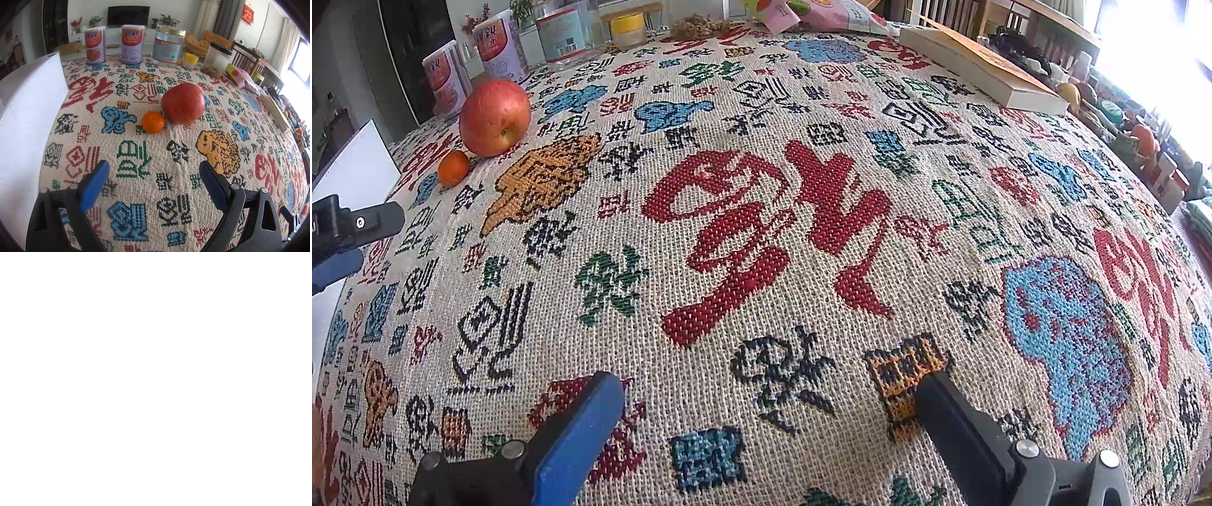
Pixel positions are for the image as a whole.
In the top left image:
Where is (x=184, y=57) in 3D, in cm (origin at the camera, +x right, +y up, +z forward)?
(10.3, 23.4, 33.5)

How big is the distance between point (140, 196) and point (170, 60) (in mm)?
344

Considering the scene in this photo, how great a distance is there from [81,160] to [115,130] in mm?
69

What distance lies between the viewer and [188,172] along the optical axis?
5.81 inches

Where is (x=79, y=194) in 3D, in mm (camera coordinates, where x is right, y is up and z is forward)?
(-50, -45, 61)

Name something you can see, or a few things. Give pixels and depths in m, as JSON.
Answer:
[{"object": "red apple", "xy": [183, 103], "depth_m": 0.156}]

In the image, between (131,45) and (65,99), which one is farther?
(131,45)

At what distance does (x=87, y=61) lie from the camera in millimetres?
296

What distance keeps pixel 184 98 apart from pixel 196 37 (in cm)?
273.5

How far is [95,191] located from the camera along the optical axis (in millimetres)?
77

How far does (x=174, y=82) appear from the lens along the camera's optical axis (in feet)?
0.92

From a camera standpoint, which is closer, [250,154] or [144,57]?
[250,154]

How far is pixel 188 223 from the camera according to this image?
0.346ft

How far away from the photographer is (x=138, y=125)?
0.606 ft

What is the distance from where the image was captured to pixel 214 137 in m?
0.19

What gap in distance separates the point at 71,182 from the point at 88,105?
0.454 ft

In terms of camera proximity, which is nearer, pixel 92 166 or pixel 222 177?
pixel 222 177

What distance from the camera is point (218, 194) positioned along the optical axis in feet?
0.23
